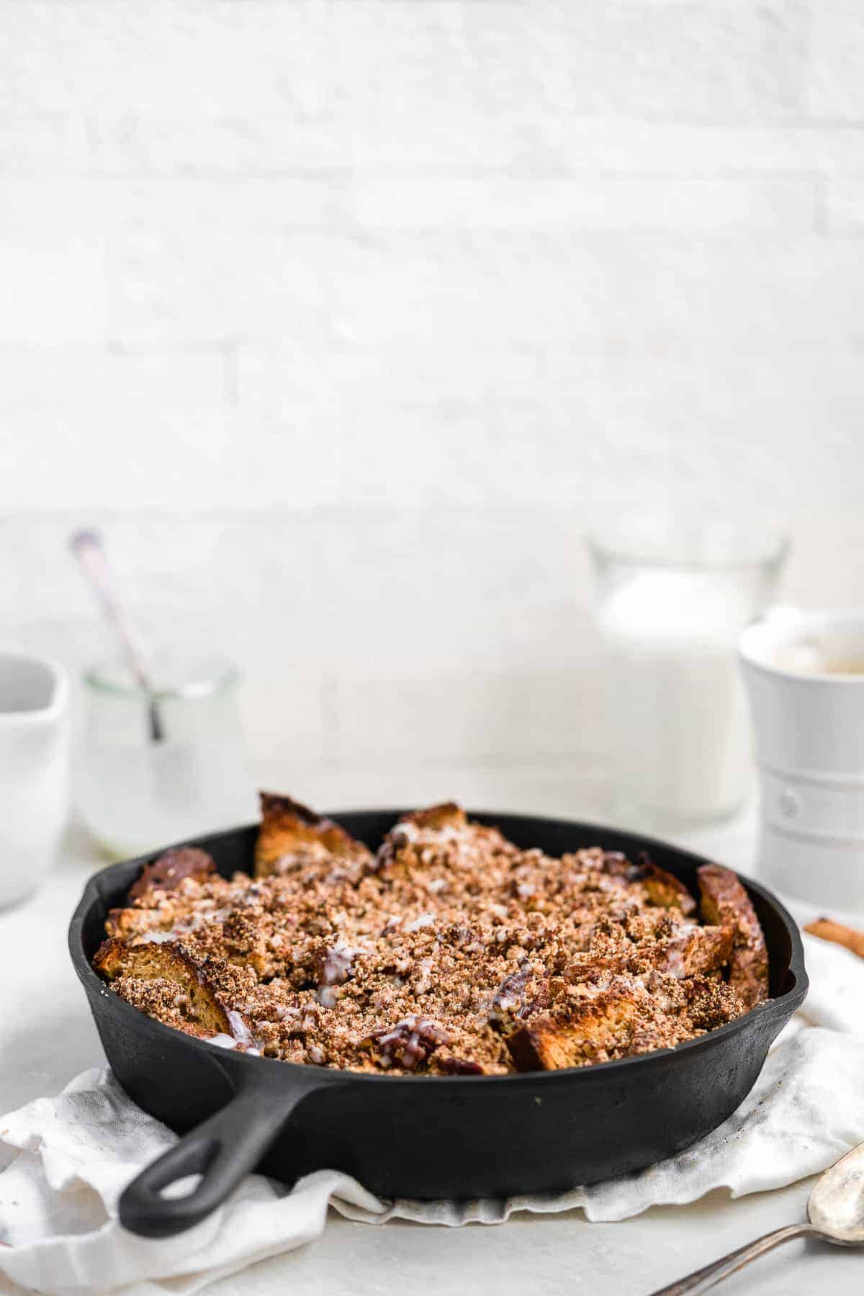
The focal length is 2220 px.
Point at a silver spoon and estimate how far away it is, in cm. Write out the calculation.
Location: (118, 618)
Endpoints: (82, 533), (162, 740)
Size in the image = √((162 - 82)² + (740 - 533)²) = 222 px
Actual size ≈ 10.3 cm
Depth = focal length × actual size / size in the image = 2220 × 10.3 / 222 = 103.0 cm
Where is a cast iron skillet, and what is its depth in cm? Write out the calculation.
Location: (421, 1111)
Endpoints: (126, 1090), (763, 1054)
Size in the image = √((763 - 126)² + (1090 - 1054)²) = 638 px
Actual size ≈ 20.8 cm
Depth = focal length × actual size / size in the image = 2220 × 20.8 / 638 = 72.4 cm
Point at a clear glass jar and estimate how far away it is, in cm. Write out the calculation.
Location: (680, 661)
Endpoints: (672, 827), (685, 524)
Size in the image = √((685 - 672)² + (827 - 524)²) = 303 px
Actual size ≈ 14.7 cm
Depth = focal length × actual size / size in the image = 2220 × 14.7 / 303 = 107.7 cm
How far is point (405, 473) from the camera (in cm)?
113.2
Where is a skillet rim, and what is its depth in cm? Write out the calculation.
Location: (446, 1082)
Endpoints: (73, 963), (808, 978)
Size in the image = √((808 - 73)² + (978 - 963)²) = 735 px
Actual size ≈ 24.9 cm
Depth = focal length × actual size / size in the image = 2220 × 24.9 / 735 = 75.2 cm
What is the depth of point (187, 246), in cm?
108.3
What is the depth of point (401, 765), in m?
1.19
